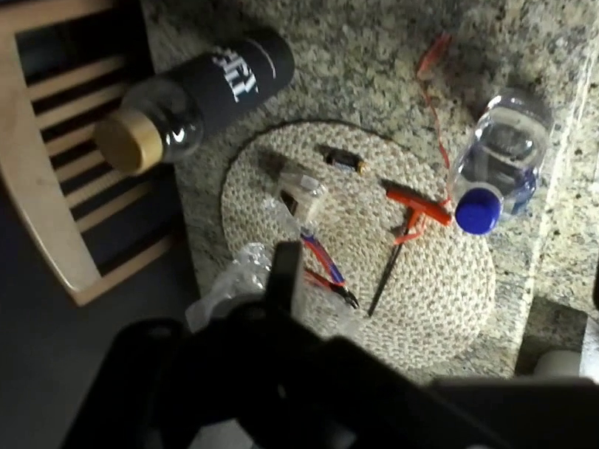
What depth would a depth sensor at the camera report for the surface at <326, 235>, in centimeters? -> Roughly 69.4 centimeters.
Checking: how far is the surface at <412, 84> from my camera right now, in centimeters? -> Roughly 53.2 centimeters.
Distance of the woven mat near <442, 279> from the lens, in centimeters? -> Roughly 64.4 centimeters.
Between the surface at <14, 300> and the woven mat near <442, 279>, what's the distance, in centimeters? -> Roughly 88.7 centimeters.
The surface at <334, 247> vs the surface at <14, 300>, which is nearer the lens? -> The surface at <334, 247>.
Looking at this photo, what's the depth of the surface at <209, 146>, in centimeters? -> Roughly 71.5 centimeters.
